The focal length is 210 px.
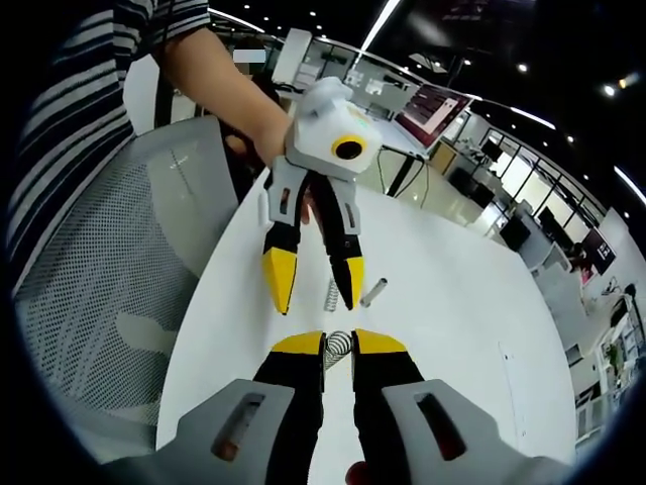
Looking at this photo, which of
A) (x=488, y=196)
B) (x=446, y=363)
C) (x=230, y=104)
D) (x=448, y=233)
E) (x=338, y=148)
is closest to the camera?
(x=338, y=148)

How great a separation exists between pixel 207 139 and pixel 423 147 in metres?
0.553

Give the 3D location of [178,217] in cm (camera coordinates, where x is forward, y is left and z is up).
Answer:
(23.3, 20.5, 3.0)

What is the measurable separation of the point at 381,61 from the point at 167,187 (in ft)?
18.319

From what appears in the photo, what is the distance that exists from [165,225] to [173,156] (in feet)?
0.302

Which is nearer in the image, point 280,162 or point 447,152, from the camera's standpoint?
point 280,162

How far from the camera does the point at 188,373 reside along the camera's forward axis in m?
0.153

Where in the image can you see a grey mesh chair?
(92, 274)

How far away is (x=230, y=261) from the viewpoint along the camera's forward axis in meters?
0.278

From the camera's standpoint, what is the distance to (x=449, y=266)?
0.461m

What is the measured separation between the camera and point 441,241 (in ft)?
1.751

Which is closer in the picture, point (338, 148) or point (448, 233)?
point (338, 148)

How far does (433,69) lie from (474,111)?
172.7 centimetres

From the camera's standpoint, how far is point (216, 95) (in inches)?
7.25

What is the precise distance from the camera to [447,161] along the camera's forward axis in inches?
162.51

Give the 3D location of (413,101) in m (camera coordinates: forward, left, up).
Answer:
(0.669, -0.322, 0.544)

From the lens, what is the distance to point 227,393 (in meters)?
0.049

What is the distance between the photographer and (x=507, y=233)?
131.52 inches
